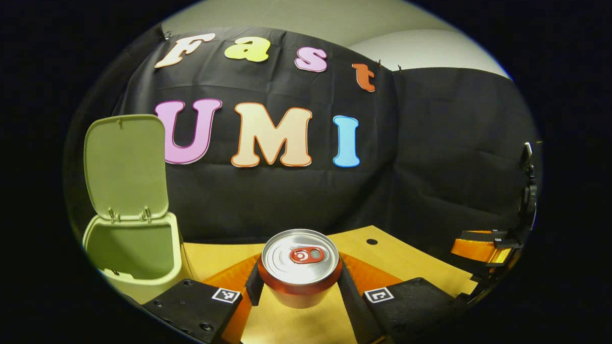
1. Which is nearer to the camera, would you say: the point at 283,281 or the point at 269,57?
Pretty sure it's the point at 283,281.
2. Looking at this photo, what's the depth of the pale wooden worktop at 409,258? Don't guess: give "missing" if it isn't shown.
Its depth is about 16.8 in.
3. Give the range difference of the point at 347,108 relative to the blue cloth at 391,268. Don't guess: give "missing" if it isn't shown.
missing
